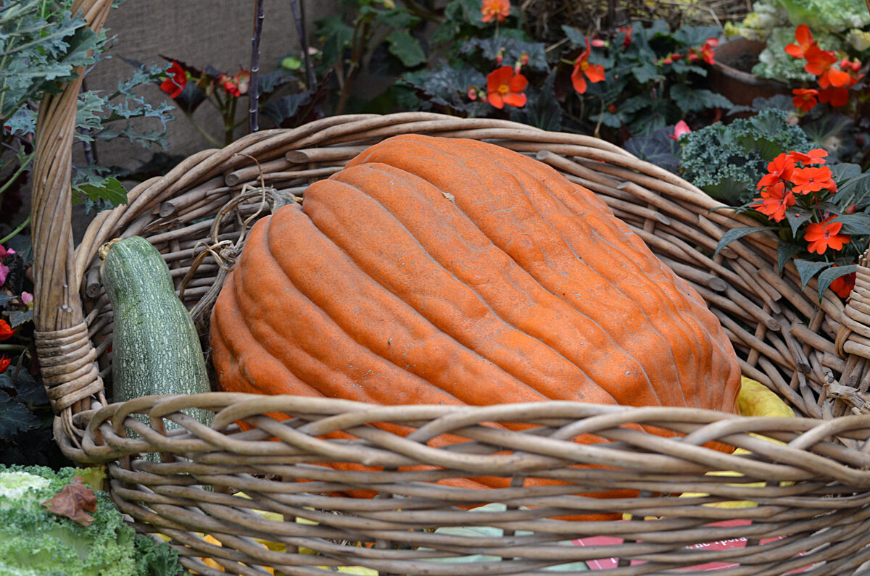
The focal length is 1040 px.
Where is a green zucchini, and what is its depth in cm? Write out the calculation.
Location: (149, 328)
Opposite edges: (122, 239), (175, 425)
Apparent size = sqrt((175 - 122)^2 + (425 - 239)^2) = 193 px
True size ≈ 19.6 cm
Depth = focal length * true size / apparent size = 1040 * 19.6 / 193 = 105.6 cm
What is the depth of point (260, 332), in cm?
104.5
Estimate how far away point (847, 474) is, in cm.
80.5
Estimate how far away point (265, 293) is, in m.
1.04
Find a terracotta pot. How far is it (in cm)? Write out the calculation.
Location: (739, 73)
Opposite edges: (716, 47), (765, 98)
Apparent size = sqrt((765 - 716)^2 + (98 - 47)^2) = 71 px
True size ≈ 12.0 cm
Depth = focal length * true size / apparent size = 1040 * 12.0 / 71 = 175.8 cm
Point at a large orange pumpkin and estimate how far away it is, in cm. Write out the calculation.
Location: (464, 293)
Opposite edges: (233, 271), (721, 327)
Apparent size = sqrt((721 - 233)^2 + (327 - 271)^2) = 491 px
True size ≈ 48.2 cm
Depth = focal length * true size / apparent size = 1040 * 48.2 / 491 = 102.1 cm
